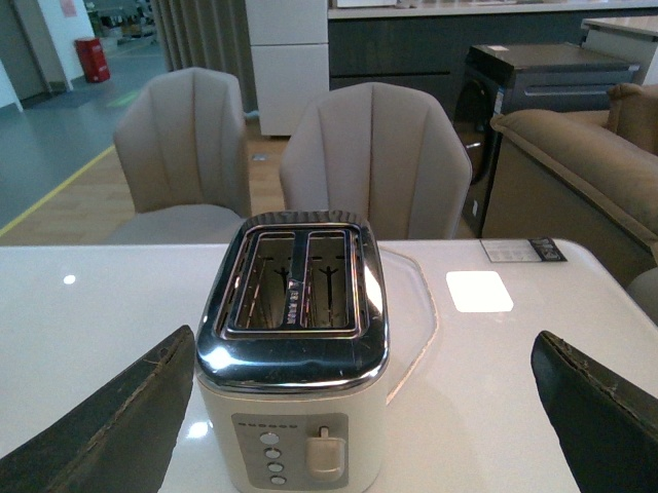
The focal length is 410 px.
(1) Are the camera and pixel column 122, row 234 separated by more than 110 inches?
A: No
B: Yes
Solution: A
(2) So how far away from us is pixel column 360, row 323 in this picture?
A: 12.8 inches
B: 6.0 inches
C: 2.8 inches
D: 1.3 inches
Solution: A
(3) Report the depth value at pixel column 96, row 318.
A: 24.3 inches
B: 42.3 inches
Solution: A
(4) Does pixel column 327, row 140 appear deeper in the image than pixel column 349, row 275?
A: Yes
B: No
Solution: A
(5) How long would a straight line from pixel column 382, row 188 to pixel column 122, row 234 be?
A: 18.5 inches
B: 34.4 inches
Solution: B
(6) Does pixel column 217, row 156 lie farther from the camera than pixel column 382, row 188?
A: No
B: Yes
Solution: B
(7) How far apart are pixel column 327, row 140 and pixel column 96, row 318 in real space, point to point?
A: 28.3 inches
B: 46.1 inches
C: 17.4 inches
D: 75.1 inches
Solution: A
